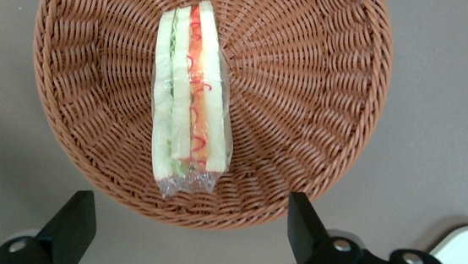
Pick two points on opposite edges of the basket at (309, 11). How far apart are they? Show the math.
Physical size ≈ 29.0 cm
Edges: (34, 56), (392, 56)
Size in the image = 392 - 34 = 358 px
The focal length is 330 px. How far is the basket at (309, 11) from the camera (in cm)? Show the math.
Depth = focal length * physical size / size in the image = 330 * 29.0 / 358 = 26.7 cm
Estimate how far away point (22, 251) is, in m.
0.101
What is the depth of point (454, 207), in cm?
34.7
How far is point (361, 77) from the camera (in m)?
0.273
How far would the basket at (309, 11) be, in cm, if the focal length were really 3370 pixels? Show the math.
Depth = focal length * physical size / size in the image = 3370 * 29.0 / 358 = 273.0 cm
